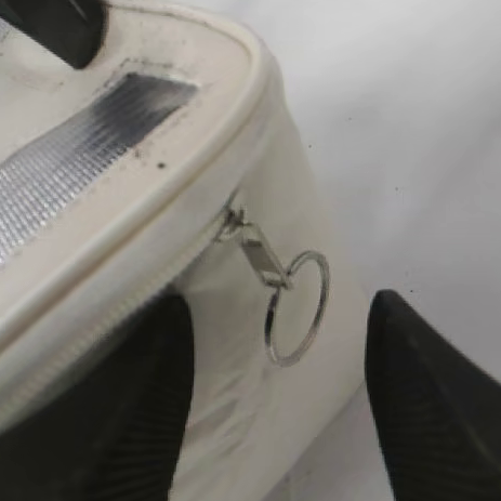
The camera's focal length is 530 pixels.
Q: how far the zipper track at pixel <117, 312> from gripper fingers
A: Around 4 cm, I'd say.
